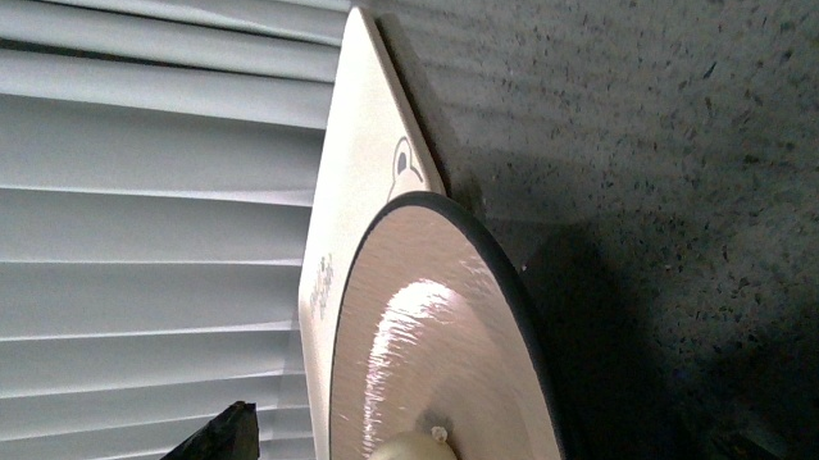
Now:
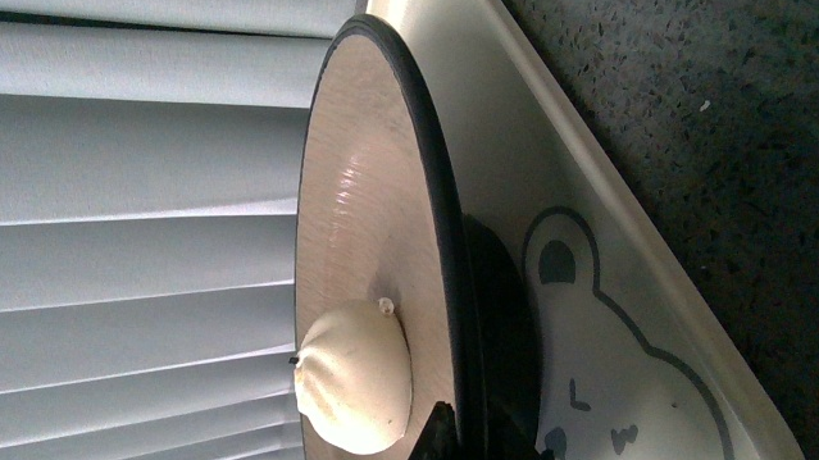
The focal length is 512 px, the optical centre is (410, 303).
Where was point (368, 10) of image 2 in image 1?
[337, 57]
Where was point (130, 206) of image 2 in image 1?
[177, 185]
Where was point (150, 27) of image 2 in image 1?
[206, 65]
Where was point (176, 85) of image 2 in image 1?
[218, 101]
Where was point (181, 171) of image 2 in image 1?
[214, 162]
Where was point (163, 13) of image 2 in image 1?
[215, 57]
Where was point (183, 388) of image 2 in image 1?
[194, 358]
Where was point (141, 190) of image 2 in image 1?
[186, 173]
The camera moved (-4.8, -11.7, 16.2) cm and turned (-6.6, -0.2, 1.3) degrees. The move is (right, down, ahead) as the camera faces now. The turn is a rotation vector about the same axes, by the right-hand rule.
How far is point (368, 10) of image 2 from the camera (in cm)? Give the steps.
Match in image 1: (337, 57)
Lens distortion: small
Without the rotation = (337, 57) rotated by (6.6, 0.2, -1.3) degrees = (327, -18)
Parallax in x = 327 − 368 = -41 px
Pixels from centre = 327 − 410 = -83 px
Depth = (focal length × move right − pixels from centre × move ahead) ÷ parallax = (512 × (-4.8) − (-83) × 16.2) ÷ (-41) = (-2457.6 − (-1344.6)) ÷ (-41) = -1113 ÷ (-41) = 27.1 cm
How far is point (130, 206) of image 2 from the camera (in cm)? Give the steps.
Match in image 1: (177, 185)
Lens distortion: small
Without the rotation = (177, 185) rotated by (6.6, 0.2, -1.3) degrees = (168, 127)
Parallax in y = 127 − 206 = -79 px
Pixels from centre = 127 − 303 = -176 px
Depth = (focal length × move down − pixels from centre × move ahead) ÷ parallax = (512 × (-11.7) − (-176) × 16.2) ÷ (-79) = (-5990.4 − (-2851.2)) ÷ (-79) = -3139.2 ÷ (-79) = 39.7 cm
